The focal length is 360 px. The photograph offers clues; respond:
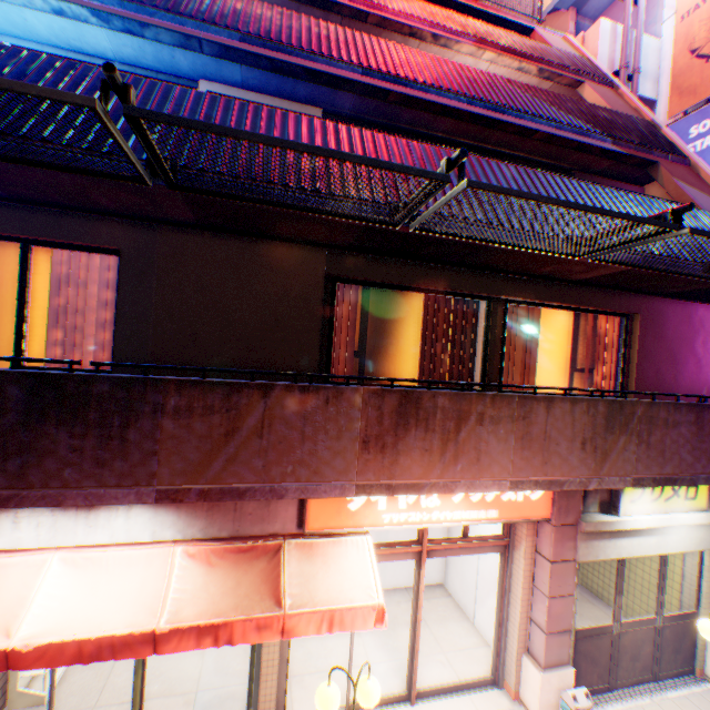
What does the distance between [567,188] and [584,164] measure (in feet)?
11.9

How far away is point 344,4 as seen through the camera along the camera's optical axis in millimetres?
7840

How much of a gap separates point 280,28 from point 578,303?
7017mm

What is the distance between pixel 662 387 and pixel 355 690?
726 cm

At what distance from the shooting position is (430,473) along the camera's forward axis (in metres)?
4.16

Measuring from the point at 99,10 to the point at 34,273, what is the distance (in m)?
3.80

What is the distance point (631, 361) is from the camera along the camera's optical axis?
6.68 meters

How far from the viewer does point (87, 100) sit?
225 cm

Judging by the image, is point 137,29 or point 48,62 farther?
point 137,29

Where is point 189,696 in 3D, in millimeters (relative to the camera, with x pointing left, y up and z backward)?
(2706, -5567, -5793)

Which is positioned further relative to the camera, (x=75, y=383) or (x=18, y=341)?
(x=18, y=341)

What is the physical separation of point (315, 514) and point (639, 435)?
4.63 m

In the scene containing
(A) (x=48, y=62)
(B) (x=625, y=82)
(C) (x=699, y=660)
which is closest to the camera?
(A) (x=48, y=62)

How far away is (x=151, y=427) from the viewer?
341cm

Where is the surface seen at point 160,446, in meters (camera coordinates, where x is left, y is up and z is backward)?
(1.88, -0.88, -3.43)

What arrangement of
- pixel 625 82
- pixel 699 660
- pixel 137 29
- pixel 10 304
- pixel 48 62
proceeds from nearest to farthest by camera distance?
1. pixel 48 62
2. pixel 10 304
3. pixel 137 29
4. pixel 699 660
5. pixel 625 82

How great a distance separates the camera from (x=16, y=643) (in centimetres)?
344

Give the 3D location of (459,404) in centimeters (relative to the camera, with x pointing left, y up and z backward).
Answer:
(-125, -59, -423)

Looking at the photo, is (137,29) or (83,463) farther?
(137,29)

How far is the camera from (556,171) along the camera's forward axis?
818 centimetres

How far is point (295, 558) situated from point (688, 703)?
7740mm

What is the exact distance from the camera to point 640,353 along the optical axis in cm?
665

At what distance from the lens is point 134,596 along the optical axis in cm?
402
